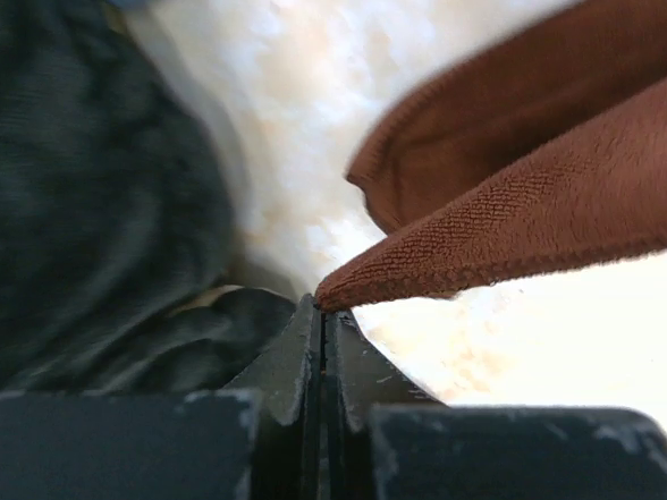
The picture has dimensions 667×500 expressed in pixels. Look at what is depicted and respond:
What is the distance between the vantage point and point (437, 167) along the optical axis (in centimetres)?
27.1

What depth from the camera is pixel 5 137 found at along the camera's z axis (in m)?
0.213

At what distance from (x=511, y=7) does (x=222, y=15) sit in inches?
6.61

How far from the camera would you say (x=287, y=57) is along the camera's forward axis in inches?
11.41

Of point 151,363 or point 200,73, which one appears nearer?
point 151,363

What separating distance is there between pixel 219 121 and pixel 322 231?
99 millimetres

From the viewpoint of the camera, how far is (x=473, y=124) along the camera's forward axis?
25.9cm

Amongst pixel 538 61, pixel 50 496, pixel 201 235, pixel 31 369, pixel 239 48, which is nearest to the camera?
pixel 50 496

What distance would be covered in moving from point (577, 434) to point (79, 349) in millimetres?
227

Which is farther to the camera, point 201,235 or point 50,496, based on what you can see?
point 201,235

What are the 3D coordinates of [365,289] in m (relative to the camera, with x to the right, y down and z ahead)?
(0.009, 0.011, 0.134)

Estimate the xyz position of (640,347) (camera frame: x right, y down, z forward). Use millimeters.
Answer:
(163, 52, 261)

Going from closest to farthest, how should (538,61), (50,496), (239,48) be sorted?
(50,496)
(538,61)
(239,48)

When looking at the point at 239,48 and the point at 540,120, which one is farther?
the point at 239,48

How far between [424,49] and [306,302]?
0.599 ft

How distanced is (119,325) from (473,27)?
23.0 centimetres

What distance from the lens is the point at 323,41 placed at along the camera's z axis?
28.0cm

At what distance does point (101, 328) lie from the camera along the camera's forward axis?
0.226 meters

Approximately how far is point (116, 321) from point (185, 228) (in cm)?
6.2

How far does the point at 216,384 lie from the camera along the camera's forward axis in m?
0.279

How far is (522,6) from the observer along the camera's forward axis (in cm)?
24.0

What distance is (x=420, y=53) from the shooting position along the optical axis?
0.263m

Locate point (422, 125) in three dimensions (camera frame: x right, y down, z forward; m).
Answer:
(0.049, -0.068, 0.269)
